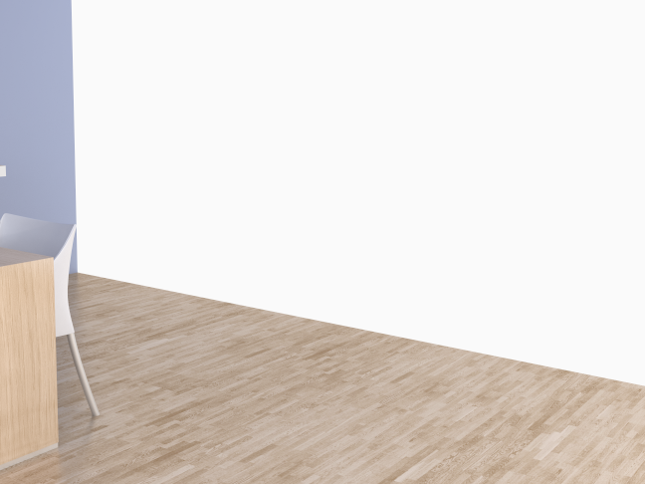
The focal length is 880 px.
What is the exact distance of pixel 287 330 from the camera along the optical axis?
4.94 m

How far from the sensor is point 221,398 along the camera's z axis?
386cm

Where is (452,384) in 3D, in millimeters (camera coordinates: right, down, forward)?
(603, 663, 4083)

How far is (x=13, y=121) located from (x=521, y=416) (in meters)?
3.78

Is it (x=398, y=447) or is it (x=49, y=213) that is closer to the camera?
(x=398, y=447)

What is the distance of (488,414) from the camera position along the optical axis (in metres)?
3.71

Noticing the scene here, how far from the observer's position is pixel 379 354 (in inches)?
178

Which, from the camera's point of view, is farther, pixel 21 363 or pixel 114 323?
pixel 114 323

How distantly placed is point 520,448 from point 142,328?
236cm

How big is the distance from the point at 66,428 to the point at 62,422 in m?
0.07

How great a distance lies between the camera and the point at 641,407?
3.82m

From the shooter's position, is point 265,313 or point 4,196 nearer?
point 265,313

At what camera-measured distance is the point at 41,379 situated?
10.6 feet

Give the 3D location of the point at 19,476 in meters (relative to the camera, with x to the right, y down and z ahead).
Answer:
(-1.04, 0.80, 3.08)

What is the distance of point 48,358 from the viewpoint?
3241 mm

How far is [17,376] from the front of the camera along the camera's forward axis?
3.14 meters

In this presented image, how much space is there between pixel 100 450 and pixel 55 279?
0.67 m

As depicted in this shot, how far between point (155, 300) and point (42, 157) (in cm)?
130

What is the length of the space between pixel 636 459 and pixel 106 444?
1.99 metres

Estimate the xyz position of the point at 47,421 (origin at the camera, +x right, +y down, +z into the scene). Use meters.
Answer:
(-1.00, 0.65, 3.27)

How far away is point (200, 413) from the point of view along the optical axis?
368cm

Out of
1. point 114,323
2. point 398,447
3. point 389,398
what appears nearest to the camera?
point 398,447

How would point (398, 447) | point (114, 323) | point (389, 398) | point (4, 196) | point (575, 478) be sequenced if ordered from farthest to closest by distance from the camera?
point (4, 196), point (114, 323), point (389, 398), point (398, 447), point (575, 478)
